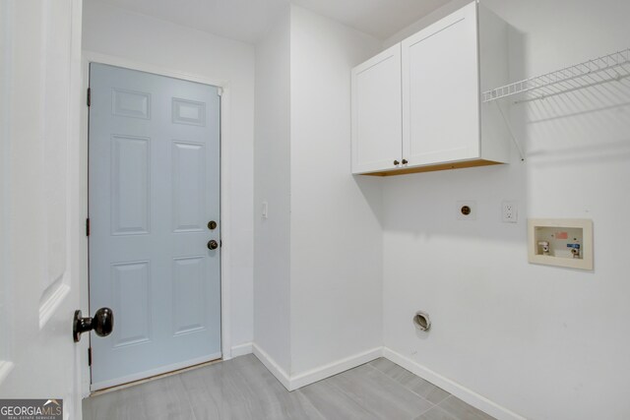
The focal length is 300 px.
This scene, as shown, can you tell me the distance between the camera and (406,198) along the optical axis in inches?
88.5

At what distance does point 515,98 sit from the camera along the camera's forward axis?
1.63 metres

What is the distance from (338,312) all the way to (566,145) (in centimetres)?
169

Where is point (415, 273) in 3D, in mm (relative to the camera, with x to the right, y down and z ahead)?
(739, 469, 2168)

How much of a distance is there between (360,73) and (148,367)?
2.61 metres

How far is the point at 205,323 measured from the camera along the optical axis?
2326 millimetres

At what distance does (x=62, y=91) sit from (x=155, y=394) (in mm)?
2042

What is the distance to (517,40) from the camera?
1.61 meters

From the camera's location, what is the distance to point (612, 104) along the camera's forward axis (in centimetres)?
131

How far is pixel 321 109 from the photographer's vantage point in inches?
83.6

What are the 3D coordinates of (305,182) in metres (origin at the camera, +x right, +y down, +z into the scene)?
(-0.07, -0.19, 2.06)

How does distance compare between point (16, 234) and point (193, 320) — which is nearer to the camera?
point (16, 234)

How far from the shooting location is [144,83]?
6.93 feet

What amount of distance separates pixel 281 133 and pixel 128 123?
3.46ft

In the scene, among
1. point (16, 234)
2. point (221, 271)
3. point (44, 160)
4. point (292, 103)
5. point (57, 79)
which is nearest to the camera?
point (16, 234)

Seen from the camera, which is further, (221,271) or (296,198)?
(221,271)

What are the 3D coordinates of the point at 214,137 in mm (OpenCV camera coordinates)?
(-806, -582, 2363)

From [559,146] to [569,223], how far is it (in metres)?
0.39

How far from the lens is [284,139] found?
2.06 meters

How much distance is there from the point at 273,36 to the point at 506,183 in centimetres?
191

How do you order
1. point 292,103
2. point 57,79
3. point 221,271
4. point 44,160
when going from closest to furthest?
point 44,160 < point 57,79 < point 292,103 < point 221,271

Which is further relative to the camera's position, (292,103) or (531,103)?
(292,103)

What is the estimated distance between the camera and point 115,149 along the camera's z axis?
6.61 ft
